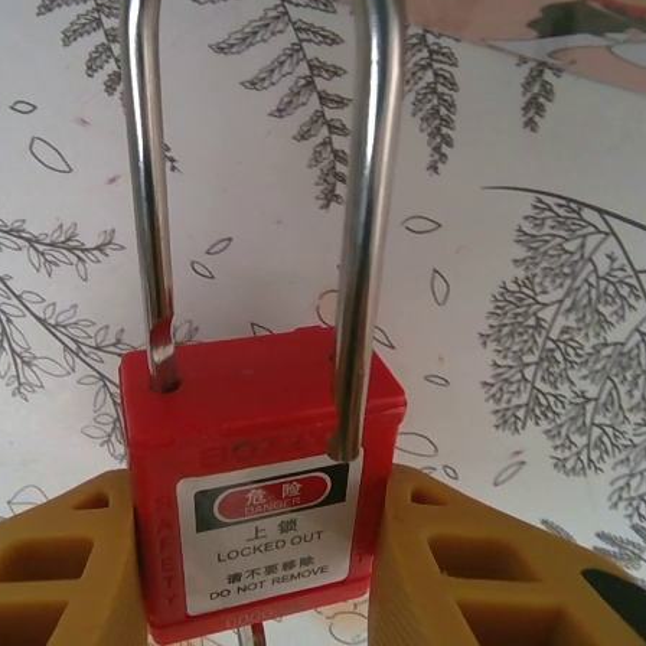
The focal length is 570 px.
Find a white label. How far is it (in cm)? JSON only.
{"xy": [268, 538], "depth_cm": 8.1}
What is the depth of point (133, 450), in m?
0.071
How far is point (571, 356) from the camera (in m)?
0.109
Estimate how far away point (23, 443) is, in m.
0.114
